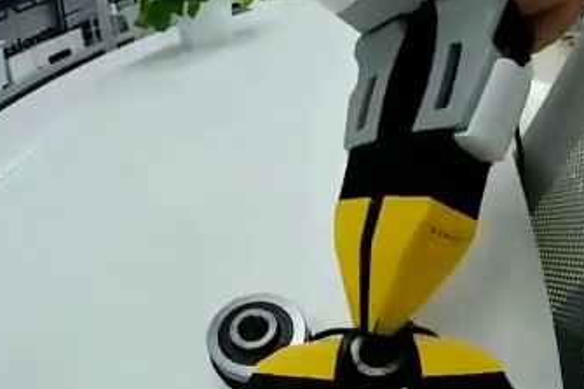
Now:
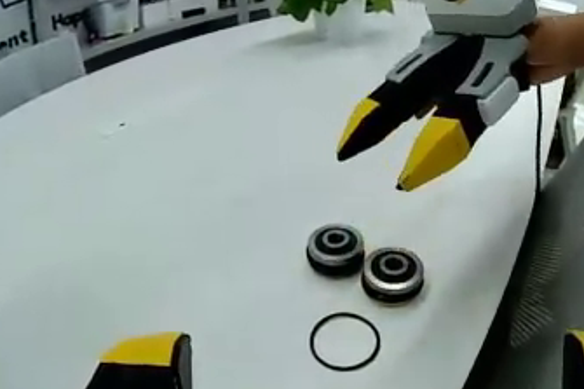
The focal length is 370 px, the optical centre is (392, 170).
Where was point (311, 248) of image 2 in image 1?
[215, 355]
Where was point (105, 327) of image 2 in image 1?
out of view
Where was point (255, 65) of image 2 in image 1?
[116, 91]
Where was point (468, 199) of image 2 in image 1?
hidden
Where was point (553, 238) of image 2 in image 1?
[572, 223]
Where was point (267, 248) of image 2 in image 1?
[153, 362]
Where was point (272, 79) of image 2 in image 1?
[134, 101]
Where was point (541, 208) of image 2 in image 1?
[525, 185]
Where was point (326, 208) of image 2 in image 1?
[225, 267]
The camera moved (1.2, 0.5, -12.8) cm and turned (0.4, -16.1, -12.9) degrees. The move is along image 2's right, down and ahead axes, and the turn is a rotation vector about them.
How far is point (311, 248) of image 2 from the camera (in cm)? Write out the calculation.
Same point in image 1: (215, 355)
Lens distortion: too large to triangulate
Depth by eye ≈ 26.4 cm
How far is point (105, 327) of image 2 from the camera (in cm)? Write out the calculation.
Same point in image 1: out of view, so can't triangulate
Depth by eye ≈ 19.5 cm
